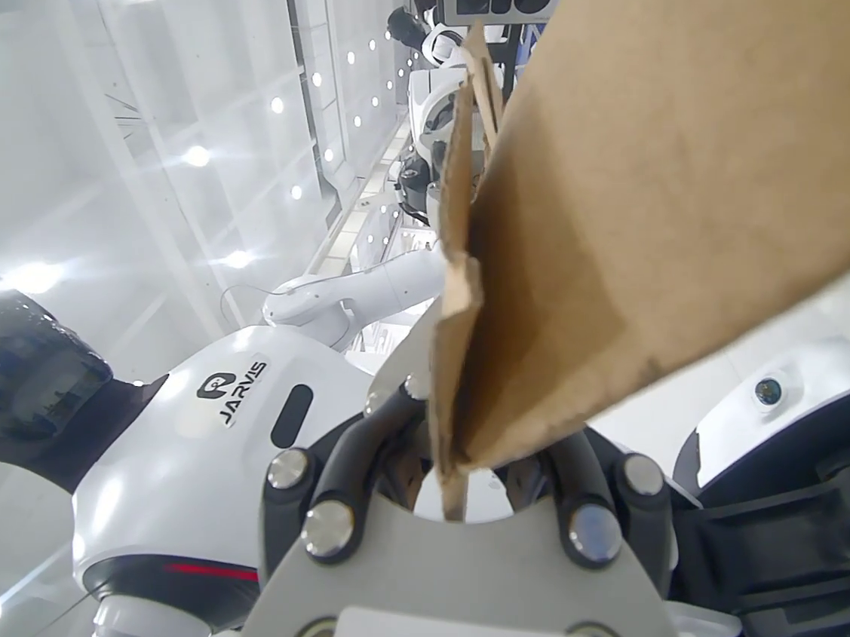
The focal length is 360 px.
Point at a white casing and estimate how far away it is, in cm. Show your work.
Position in the image: (816, 375)
Edge pixels: (754, 373), (786, 427)
Apparent size = √((786 − 754)² + (427 − 373)²) = 63 px
Real size ≈ 10.3 cm
Depth = focal length × real size ÷ apparent size = 360 × 10.3 ÷ 63 = 58.9 cm
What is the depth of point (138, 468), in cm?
29.5
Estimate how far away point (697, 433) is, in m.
0.77
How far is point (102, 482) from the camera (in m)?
0.30
